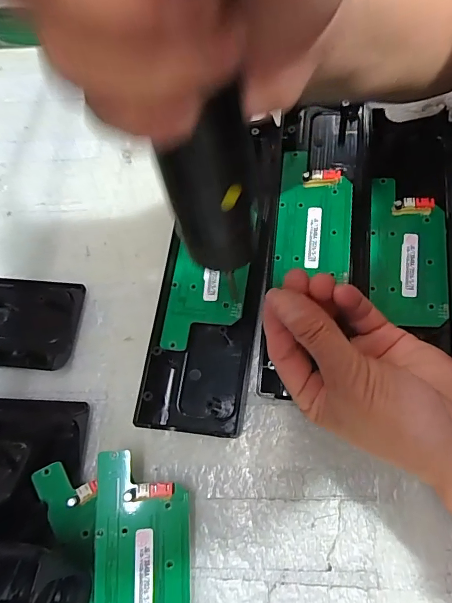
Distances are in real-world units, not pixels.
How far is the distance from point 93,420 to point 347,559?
196mm

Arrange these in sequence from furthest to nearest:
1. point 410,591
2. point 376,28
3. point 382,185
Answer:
point 382,185 → point 410,591 → point 376,28

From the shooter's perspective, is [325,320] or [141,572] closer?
[325,320]

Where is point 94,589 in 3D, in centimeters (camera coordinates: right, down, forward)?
(-7.6, 17.2, 22.8)

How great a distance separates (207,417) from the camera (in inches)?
10.47

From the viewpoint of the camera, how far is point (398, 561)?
21.0 centimetres

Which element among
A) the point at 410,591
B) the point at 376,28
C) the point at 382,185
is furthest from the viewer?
the point at 382,185

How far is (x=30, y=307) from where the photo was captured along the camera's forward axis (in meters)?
0.324

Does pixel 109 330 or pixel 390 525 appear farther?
pixel 109 330

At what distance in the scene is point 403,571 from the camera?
0.679ft

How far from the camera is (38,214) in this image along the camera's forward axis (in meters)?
0.359

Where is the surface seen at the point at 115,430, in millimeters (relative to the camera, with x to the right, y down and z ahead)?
(-74, 93, 281)

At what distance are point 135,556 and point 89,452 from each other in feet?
0.257

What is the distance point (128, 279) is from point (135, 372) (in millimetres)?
74

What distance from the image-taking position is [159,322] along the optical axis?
0.283 metres

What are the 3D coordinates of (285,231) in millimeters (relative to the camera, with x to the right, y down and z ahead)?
(48, -49, 298)

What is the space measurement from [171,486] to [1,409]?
14.0 cm

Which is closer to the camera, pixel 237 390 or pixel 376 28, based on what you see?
pixel 376 28

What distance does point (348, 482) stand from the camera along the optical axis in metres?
0.233

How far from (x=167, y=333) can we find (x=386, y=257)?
0.546ft

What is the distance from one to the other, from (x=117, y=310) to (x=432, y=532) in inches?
10.51

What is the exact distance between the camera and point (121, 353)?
0.300m

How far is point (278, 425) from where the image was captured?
0.257 metres
